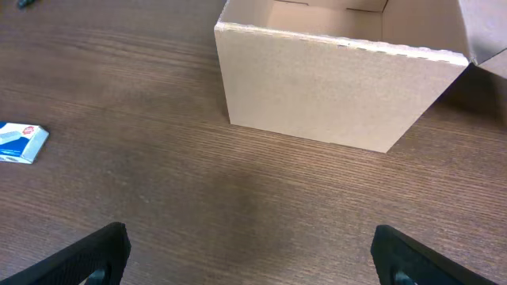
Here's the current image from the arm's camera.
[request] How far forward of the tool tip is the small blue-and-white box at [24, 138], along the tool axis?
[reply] approximately 12.3 cm
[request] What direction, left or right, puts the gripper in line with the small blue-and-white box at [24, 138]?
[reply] left
